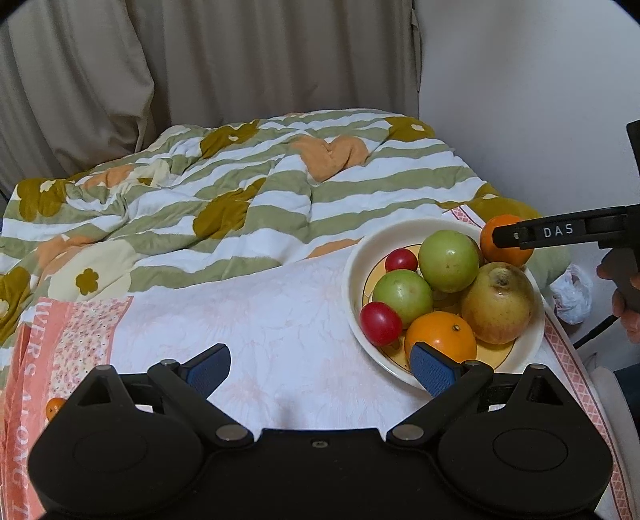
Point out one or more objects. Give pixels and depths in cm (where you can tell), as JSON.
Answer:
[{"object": "crumpled white plastic bag", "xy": [572, 296], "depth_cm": 56.7}, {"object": "yellow-brown apple", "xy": [498, 306], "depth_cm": 21.0}, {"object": "small orange fruit", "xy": [54, 406]}, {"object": "cream plate", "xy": [353, 303], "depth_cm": 25.7}, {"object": "rumpled green-striped flowered quilt", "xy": [240, 192], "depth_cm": 73.3}]

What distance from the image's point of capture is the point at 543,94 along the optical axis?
507 mm

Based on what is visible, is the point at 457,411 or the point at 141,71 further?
the point at 141,71

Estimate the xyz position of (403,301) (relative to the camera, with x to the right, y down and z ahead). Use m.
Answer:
(0.066, 0.018, 0.232)

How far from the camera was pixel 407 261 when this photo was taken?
28.3 cm

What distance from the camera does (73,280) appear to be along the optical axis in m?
0.536

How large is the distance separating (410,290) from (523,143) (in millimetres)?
787

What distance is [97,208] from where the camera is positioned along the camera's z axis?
2.327 feet

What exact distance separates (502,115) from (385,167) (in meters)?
0.439

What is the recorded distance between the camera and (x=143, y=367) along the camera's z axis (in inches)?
9.95

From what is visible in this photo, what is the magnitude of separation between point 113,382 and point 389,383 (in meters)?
0.210

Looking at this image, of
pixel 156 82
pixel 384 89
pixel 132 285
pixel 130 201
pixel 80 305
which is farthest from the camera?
pixel 384 89

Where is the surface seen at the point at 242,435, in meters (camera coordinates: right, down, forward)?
(-0.018, 0.036, 0.061)

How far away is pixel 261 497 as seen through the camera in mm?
43

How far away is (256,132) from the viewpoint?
3.095 ft

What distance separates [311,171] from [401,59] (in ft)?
2.664

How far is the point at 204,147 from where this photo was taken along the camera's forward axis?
908mm

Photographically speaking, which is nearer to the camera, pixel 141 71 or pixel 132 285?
pixel 132 285
